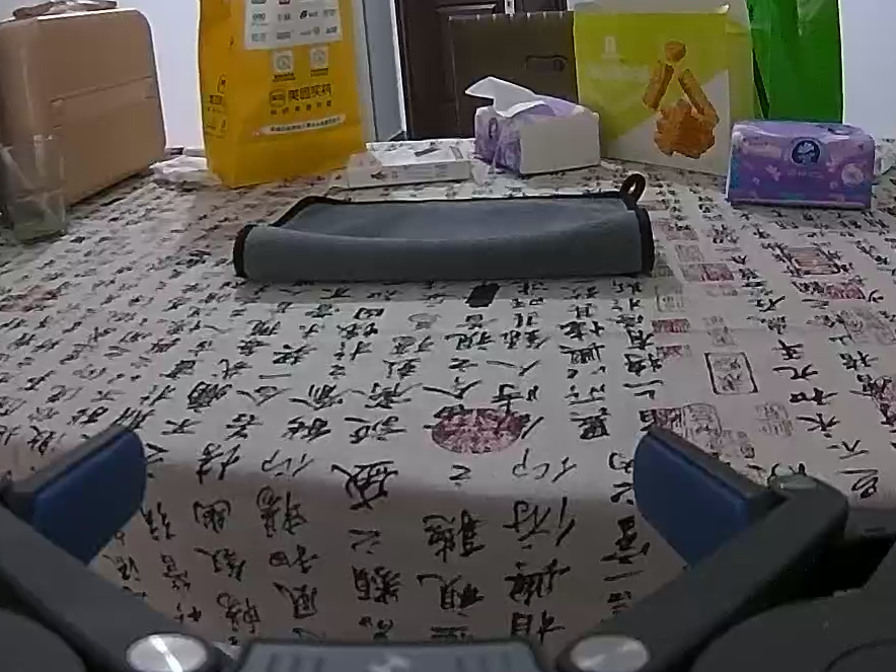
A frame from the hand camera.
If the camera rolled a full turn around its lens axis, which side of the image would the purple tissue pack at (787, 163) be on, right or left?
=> right
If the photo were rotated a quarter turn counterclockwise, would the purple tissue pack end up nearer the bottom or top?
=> top
